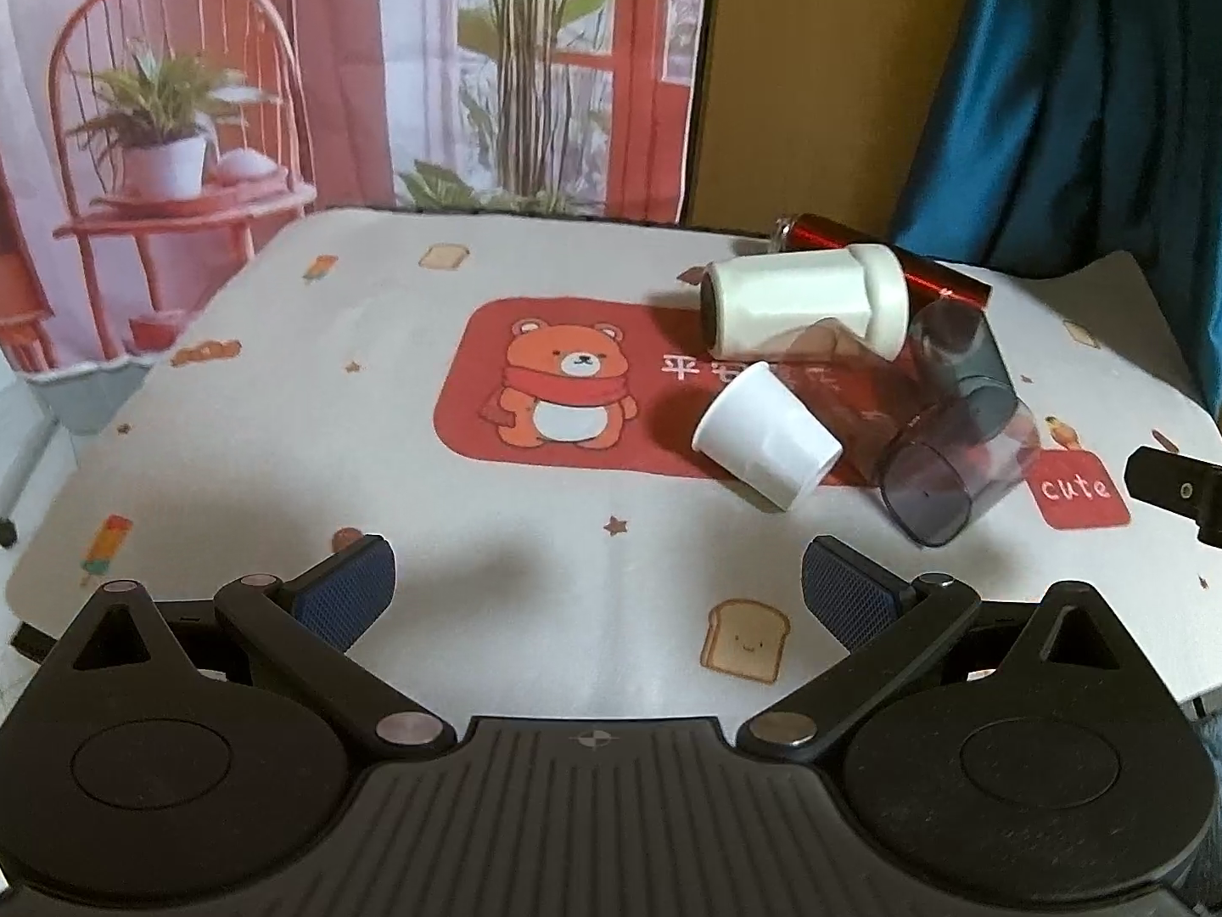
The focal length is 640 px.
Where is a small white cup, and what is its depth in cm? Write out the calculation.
Position in the image: (758, 430)
Opposite edges: (718, 394), (813, 489)
Span in pixels = √((813 - 718)² + (489 - 394)²) = 134 px
True span ≈ 7.1 cm
Depth = focal length · true span / span in pixels = 640 · 7.1 / 134 = 33.9 cm
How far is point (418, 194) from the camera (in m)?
0.770
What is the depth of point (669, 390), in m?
0.417
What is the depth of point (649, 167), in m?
0.779
